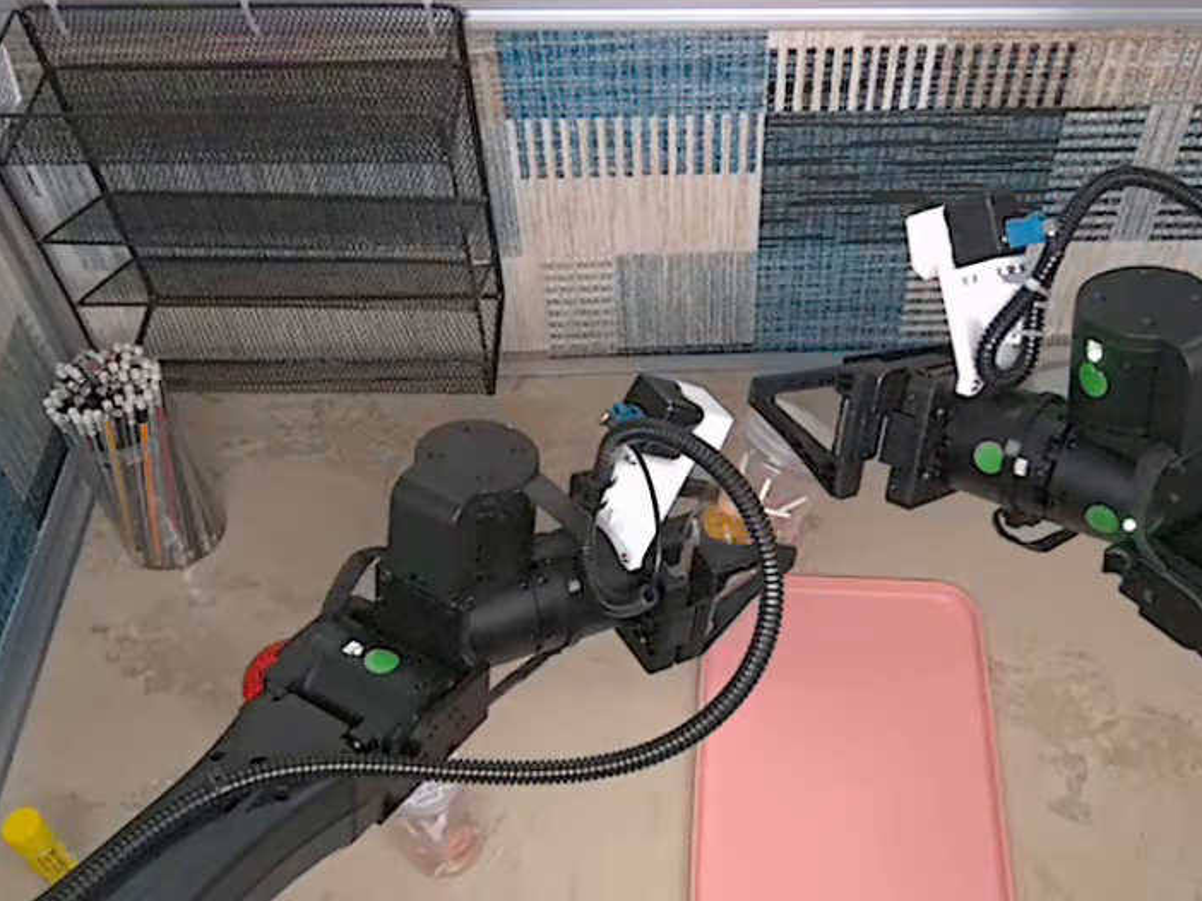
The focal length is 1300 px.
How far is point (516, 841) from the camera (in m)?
0.939
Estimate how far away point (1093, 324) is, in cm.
53.3
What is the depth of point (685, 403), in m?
0.635
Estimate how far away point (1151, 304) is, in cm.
53.8
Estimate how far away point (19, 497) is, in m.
1.144
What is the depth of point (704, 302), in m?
1.225
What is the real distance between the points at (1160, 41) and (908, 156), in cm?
21.4
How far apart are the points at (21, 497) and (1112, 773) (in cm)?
94.3
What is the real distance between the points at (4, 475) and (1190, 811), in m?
1.000
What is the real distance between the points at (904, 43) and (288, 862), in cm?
79.0
